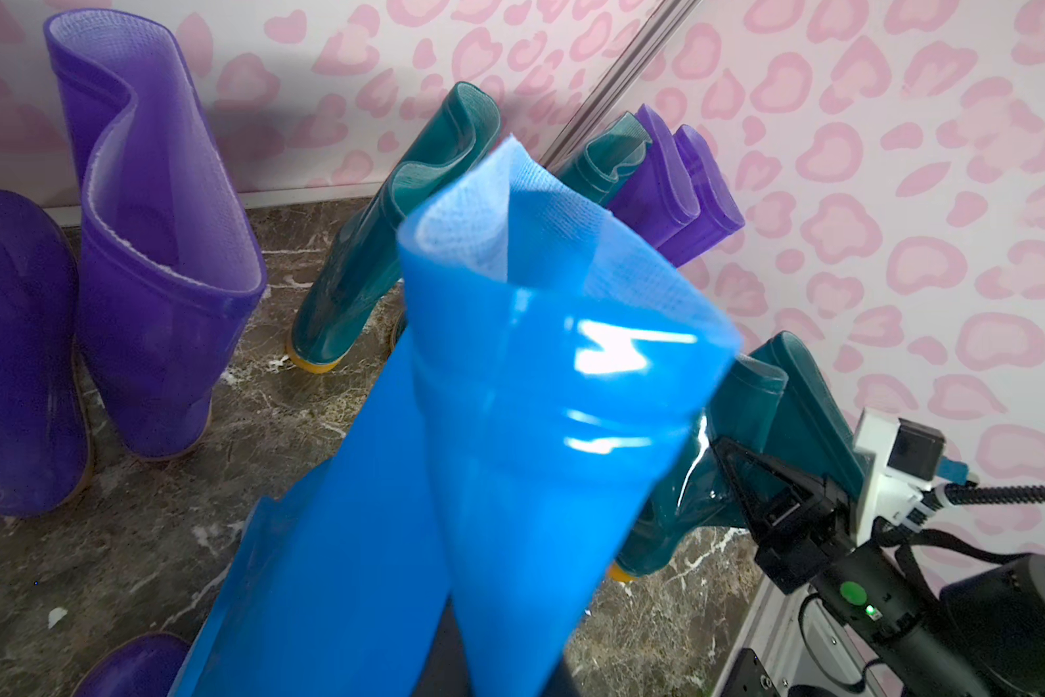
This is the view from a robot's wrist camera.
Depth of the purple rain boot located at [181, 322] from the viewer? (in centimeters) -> 18.5
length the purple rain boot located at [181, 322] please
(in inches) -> 10.6
